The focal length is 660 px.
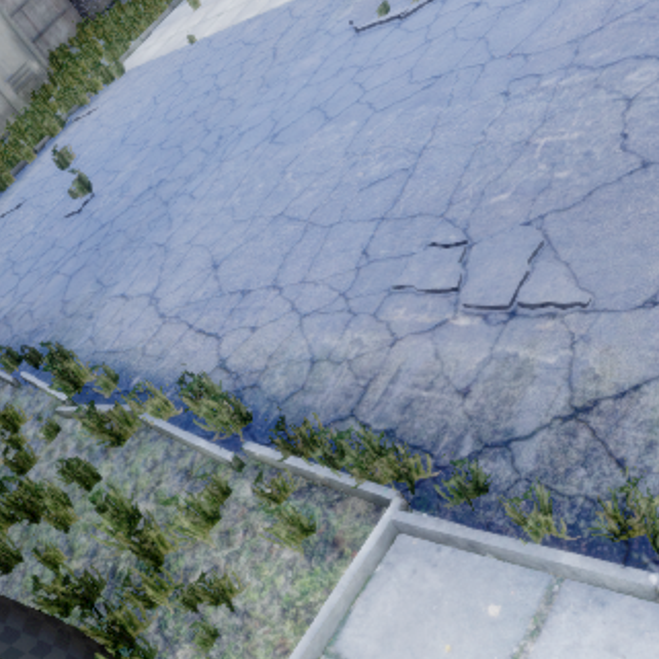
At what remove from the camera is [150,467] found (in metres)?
5.52

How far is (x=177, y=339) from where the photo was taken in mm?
6845

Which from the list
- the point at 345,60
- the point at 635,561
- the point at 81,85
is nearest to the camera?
the point at 635,561

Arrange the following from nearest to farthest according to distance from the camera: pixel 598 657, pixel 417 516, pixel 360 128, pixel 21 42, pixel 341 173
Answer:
1. pixel 598 657
2. pixel 417 516
3. pixel 341 173
4. pixel 360 128
5. pixel 21 42

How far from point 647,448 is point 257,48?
435 inches

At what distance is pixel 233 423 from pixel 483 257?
7.59 ft

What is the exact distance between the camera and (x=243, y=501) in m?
4.66

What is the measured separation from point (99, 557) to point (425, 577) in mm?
2862

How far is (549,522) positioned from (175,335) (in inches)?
184

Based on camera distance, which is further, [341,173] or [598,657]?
[341,173]

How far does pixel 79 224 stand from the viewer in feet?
37.0

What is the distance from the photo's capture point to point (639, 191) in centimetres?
498

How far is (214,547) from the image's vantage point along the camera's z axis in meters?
4.45

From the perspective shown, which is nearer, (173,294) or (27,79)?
(173,294)

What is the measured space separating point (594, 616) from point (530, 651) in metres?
0.34

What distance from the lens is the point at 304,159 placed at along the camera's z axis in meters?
8.31

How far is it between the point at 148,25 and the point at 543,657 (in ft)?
66.7

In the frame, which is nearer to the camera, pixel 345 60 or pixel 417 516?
pixel 417 516

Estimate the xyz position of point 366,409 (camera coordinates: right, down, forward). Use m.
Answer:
(0.26, 0.60, 4.73)

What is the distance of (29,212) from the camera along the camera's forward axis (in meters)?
13.6

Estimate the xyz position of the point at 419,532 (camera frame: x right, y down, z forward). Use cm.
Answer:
(52, 117, 366)

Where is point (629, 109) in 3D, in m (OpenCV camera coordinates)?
(2.33, -1.65, 5.73)

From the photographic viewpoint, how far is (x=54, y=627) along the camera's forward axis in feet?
12.1
